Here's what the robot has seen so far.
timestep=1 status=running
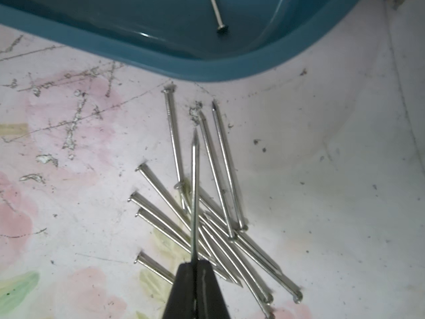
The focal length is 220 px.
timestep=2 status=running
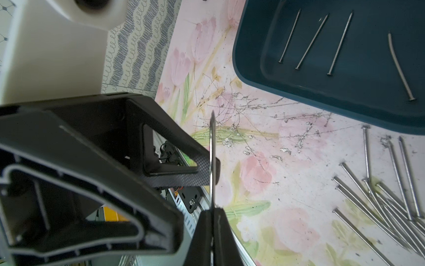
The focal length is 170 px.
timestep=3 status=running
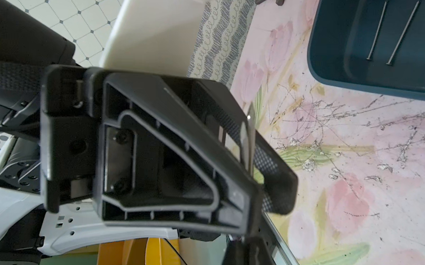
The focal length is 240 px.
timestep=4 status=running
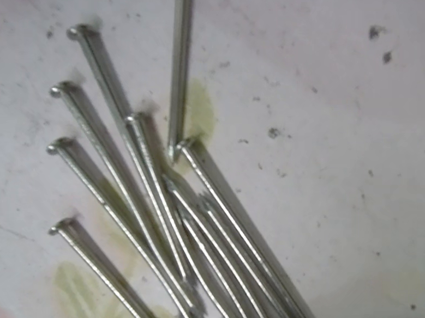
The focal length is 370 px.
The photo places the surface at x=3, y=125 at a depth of 13.0 cm.
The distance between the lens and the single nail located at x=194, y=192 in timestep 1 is 14.3 cm.
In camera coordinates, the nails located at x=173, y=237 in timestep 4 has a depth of 11.3 cm.
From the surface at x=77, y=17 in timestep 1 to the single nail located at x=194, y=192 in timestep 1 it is 12.3 cm.
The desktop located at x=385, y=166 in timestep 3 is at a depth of 25.6 cm.
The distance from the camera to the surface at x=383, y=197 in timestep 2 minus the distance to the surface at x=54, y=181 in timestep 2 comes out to 12.8 cm.
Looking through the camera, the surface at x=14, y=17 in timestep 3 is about 15.7 cm away.
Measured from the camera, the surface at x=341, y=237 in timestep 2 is 21.8 cm away.
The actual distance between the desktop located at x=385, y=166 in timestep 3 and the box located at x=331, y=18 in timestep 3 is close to 19.0 cm.
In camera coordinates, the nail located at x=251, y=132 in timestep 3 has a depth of 9.4 cm.
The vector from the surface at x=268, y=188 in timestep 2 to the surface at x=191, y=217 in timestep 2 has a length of 23.8 cm.
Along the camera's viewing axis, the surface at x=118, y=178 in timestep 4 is 11.7 cm out.
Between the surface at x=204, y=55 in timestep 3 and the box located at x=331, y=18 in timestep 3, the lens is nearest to the box located at x=331, y=18 in timestep 3.
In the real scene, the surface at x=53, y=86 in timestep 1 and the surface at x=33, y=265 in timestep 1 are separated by 13.1 cm, point to point.
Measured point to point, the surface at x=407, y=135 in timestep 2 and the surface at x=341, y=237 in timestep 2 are 13.3 cm apart.
